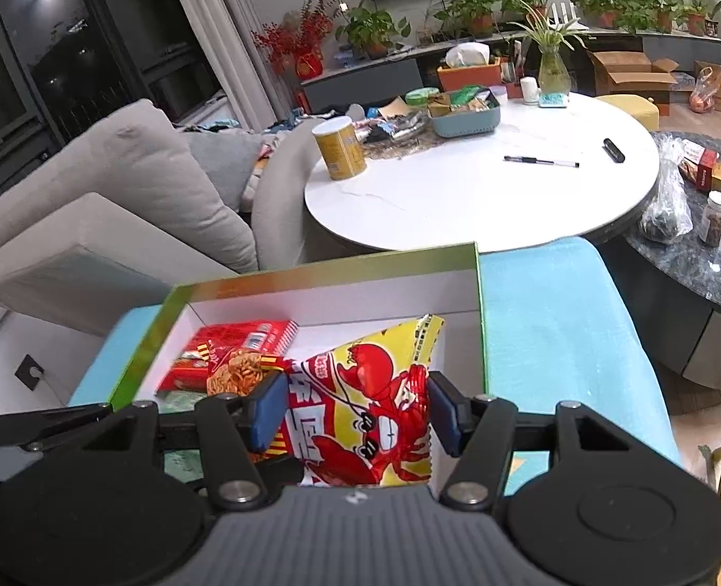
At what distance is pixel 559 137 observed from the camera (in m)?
0.665

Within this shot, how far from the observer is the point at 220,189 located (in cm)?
66.6

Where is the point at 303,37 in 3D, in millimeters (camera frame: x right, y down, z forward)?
(-319, -1460, 1865)

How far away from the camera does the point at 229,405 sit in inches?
3.68

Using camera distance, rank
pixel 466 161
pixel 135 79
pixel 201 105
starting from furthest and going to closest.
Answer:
pixel 201 105 > pixel 135 79 > pixel 466 161

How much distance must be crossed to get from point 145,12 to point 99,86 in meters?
0.584

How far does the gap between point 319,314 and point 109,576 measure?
0.302 metres

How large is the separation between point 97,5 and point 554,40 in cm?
185.0

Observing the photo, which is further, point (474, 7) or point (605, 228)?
point (474, 7)

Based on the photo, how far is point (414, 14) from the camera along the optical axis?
69.59 inches

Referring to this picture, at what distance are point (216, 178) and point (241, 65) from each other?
5.387 feet

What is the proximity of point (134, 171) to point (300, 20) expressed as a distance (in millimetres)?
1993

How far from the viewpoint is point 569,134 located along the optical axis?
2.185 feet

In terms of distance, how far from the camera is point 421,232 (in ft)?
1.859

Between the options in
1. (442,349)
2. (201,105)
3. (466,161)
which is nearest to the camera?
(442,349)

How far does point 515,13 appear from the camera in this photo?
61.81 inches

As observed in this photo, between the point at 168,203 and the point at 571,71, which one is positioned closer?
the point at 168,203

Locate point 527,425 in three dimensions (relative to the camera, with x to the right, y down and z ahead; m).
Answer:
(0.042, 0.033, 0.086)

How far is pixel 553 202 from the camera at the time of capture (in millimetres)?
525

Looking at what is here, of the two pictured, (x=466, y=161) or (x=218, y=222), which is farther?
(x=466, y=161)

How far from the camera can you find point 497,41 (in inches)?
62.69

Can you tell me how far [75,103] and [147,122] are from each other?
48.18 inches

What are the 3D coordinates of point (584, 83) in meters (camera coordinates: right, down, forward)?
(1.229, -1.132, 1.632)
